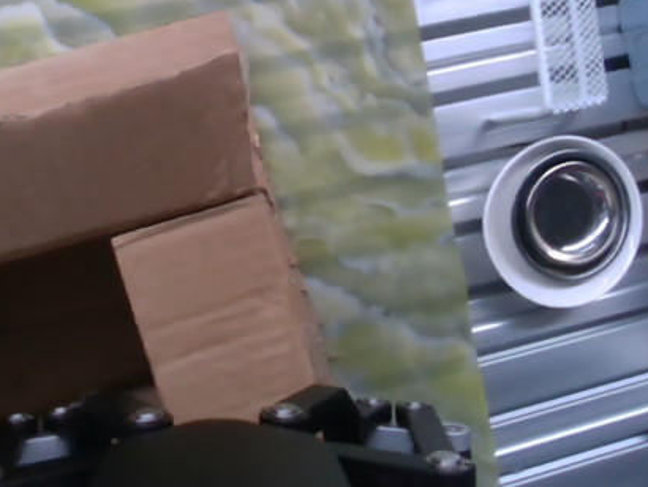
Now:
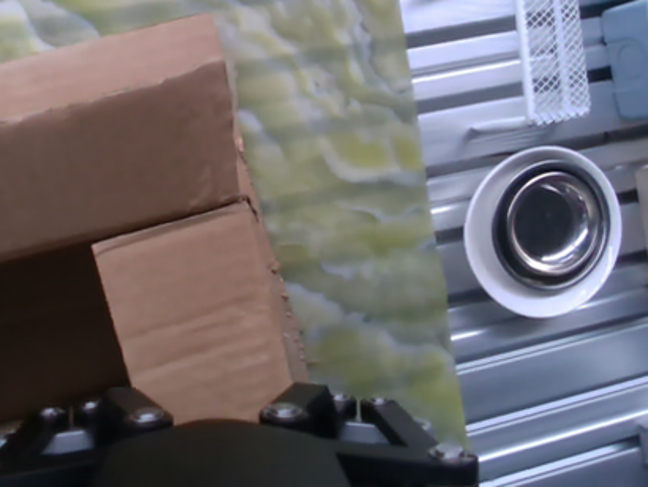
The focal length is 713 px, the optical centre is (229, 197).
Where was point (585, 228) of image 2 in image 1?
[605, 217]
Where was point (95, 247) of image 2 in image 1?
[115, 240]
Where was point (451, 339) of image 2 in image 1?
[472, 331]
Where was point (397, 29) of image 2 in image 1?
[411, 22]
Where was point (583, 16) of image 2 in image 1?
[599, 4]
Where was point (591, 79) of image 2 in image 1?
[608, 68]
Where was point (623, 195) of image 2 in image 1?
[643, 183]
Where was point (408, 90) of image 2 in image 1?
[423, 83]
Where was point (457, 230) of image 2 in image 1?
[476, 221]
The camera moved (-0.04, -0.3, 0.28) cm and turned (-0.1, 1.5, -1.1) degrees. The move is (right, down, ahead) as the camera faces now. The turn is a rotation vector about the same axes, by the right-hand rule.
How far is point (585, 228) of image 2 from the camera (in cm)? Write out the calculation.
In image 1: (605, 217)
Lens distortion: small
Without the rotation = (605, 217) rotated by (0.1, -1.5, 1.1) degrees = (581, 222)
Shift in y = 222 - 228 = -6 px, too small to triangulate
Depth by eye ≈ 43.3 cm
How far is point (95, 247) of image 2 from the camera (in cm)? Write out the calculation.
In image 1: (115, 240)
Lens distortion: small
Without the rotation = (115, 240) rotated by (0.1, -1.5, 1.1) degrees = (95, 237)
Shift in y = 237 - 247 = -10 px
Pixels from centre = 237 - 197 = 40 px
Depth = (focal length * move down - pixels from centre * move ahead) / shift = (713 * (-0.3) - 40 * 0.28) / (-10) = (-213.9 - 11.2) / (-10) = -225.1 / (-10) = 22.5 cm
